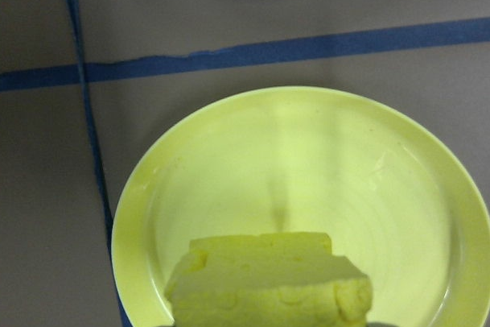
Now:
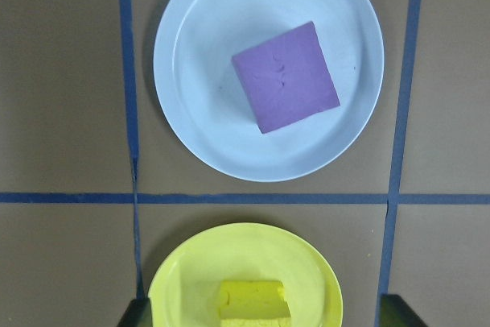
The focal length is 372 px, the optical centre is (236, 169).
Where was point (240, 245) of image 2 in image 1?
[275, 147]
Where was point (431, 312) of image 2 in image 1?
out of view
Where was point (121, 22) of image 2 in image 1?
out of view
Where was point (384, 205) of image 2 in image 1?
out of view
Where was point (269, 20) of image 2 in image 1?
out of view
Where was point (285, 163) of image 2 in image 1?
out of view
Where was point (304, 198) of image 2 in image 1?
[400, 37]
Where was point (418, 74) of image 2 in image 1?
out of view
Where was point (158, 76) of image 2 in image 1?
out of view
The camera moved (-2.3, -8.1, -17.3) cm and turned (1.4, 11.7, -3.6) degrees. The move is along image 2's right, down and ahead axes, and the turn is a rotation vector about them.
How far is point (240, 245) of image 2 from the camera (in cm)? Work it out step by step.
In image 1: (275, 147)
Lens distortion: small
Corrected for the turn = (275, 147) rotated by (-1.4, -11.7, 3.6) degrees = (200, 156)
Parallax in y = 156 - 245 = -89 px
Pixels from centre = 156 - 169 = -13 px
Depth = (focal length * move down - pixels from centre * move ahead) / parallax = (372 * (-8.1) - (-13) * (-17.3)) / (-89) = (-3013.2 - 224.9) / (-89) = -3238.1 / (-89) = 36.4 cm
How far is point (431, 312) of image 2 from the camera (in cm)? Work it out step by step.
In image 1: out of view, so can't triangulate
Depth ~ 39.2 cm
